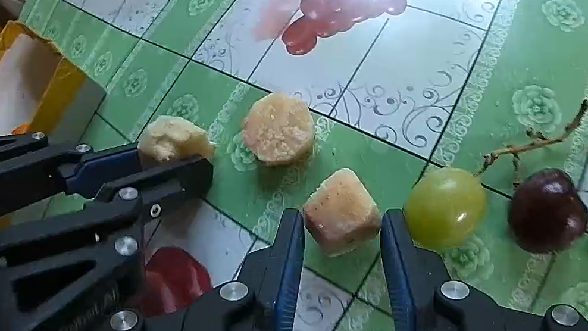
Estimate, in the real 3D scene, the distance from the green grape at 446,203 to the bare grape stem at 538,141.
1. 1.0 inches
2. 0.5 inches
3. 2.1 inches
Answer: 3.
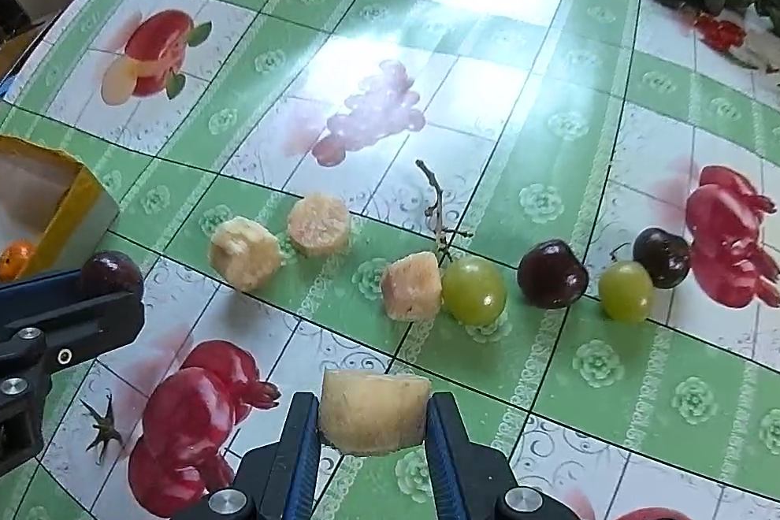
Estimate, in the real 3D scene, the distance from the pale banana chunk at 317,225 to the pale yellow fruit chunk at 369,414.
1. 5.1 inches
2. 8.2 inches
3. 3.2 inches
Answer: 1.
